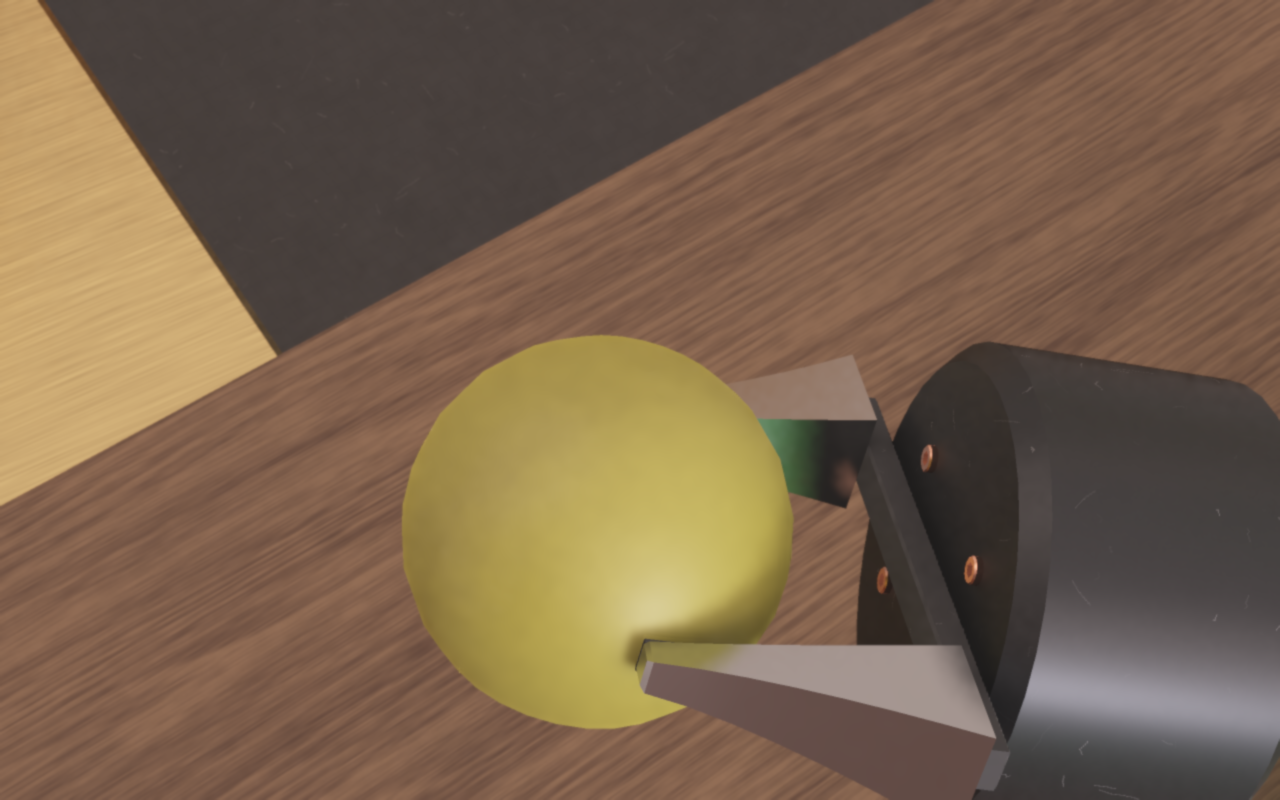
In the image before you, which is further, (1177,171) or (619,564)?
(1177,171)

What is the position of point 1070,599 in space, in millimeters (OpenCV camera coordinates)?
(69, 32, 404)

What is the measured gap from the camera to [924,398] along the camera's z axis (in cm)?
46.0

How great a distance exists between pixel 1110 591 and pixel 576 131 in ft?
5.259

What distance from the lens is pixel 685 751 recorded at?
0.697 meters

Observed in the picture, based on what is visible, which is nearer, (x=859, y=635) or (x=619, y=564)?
(x=619, y=564)

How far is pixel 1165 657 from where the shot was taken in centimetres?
40.8

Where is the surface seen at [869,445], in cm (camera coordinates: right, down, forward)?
(4.3, 0.8, 46.9)

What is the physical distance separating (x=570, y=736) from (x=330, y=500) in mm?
96

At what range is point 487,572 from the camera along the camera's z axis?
401mm

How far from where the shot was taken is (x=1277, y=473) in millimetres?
421

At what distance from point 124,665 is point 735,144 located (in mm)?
268

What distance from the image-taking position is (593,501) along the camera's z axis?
1.300 ft

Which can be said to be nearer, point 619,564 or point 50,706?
point 619,564

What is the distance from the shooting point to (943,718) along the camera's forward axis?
392mm

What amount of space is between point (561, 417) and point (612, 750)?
0.305 metres

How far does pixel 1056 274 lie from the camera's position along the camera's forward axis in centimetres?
81.6

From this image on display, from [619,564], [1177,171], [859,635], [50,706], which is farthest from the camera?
[1177,171]

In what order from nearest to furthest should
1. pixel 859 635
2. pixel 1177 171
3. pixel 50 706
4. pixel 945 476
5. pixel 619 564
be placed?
pixel 619 564, pixel 945 476, pixel 859 635, pixel 50 706, pixel 1177 171

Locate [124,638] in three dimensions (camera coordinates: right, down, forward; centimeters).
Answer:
(-13.8, 6.4, 67.4)

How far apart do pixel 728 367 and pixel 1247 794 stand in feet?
1.180

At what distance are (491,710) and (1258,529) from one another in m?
0.316

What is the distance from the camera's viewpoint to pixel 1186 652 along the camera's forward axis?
40.9 cm
